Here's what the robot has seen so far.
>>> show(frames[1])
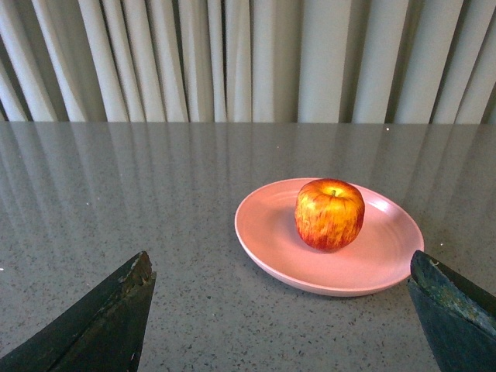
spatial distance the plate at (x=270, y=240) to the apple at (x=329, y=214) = 79 mm.
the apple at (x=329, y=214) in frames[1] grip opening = 66 mm.
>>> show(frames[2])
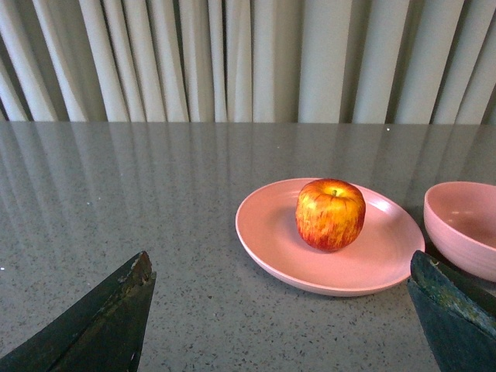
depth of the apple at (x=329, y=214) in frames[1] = 289 mm.
